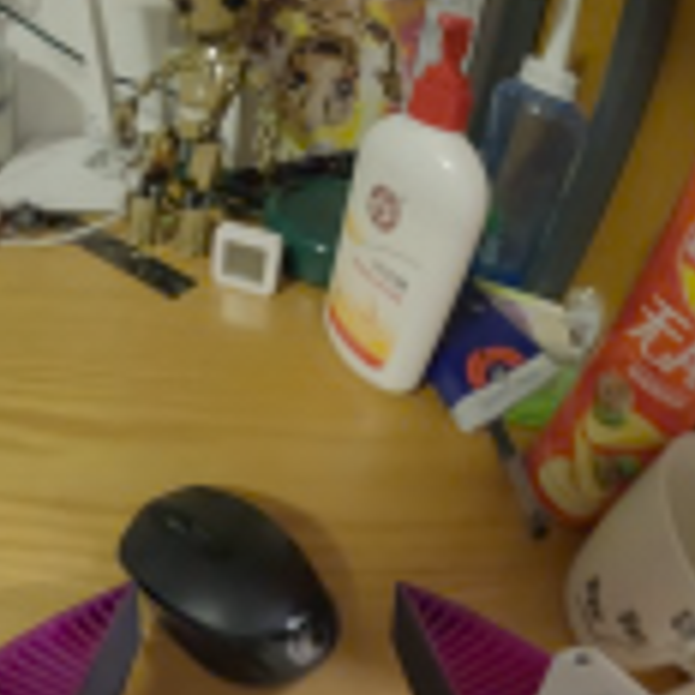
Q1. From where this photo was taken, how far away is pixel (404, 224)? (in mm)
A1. About 238 millimetres

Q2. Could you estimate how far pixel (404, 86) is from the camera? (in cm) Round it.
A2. About 41 centimetres

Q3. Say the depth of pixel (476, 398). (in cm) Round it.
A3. About 29 centimetres

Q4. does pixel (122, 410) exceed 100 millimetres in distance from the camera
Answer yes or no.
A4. Yes

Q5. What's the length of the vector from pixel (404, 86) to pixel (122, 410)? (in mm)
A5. About 343 millimetres

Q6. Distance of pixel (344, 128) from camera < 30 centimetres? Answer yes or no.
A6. No

